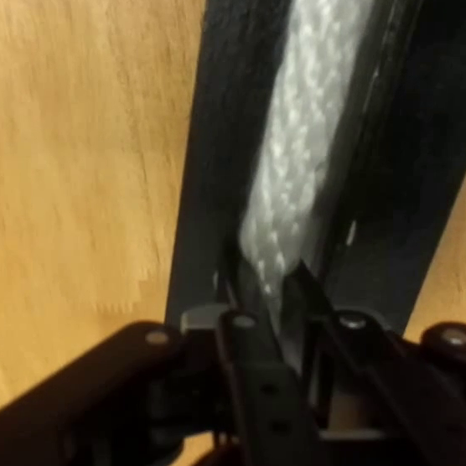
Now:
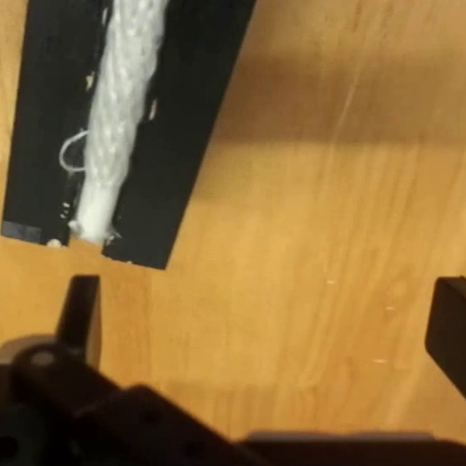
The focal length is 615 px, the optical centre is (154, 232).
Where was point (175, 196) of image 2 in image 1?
hidden
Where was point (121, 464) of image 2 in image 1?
on the gripper
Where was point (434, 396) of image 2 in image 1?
out of view
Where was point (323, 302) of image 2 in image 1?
out of view
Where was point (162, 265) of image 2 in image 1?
hidden
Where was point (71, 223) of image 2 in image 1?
hidden
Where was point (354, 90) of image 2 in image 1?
out of view
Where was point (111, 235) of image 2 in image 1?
hidden
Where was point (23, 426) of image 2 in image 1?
on the gripper
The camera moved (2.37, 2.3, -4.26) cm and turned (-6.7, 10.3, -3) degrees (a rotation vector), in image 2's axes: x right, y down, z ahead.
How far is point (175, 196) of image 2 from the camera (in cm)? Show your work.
Same point in image 1: hidden, so can't triangulate
Depth by eye ≈ 22.7 cm
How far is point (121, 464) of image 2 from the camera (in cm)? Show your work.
Same point in image 1: it moves with the camera, so can't triangulate
Depth by eye ≈ 8.8 cm
